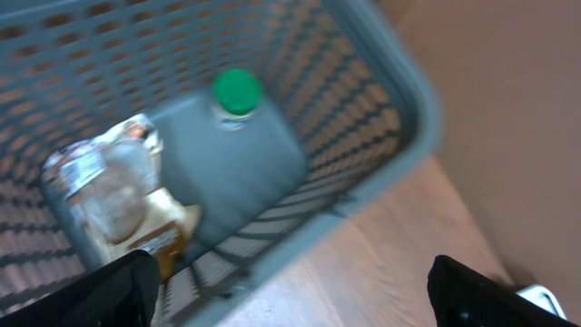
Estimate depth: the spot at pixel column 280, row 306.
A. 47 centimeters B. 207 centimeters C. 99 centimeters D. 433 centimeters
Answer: A
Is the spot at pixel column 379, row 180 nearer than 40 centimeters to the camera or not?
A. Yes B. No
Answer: A
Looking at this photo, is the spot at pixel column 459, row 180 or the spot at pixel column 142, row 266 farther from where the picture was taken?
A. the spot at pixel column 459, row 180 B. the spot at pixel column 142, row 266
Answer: A
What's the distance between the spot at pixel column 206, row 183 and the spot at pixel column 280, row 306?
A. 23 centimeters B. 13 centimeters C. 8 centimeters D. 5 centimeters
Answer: A
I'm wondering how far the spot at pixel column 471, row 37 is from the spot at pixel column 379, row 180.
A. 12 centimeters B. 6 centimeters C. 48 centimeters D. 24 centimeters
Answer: C
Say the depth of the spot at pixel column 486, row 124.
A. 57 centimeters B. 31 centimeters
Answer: A
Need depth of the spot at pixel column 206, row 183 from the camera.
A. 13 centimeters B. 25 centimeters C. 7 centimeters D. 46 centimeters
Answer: D
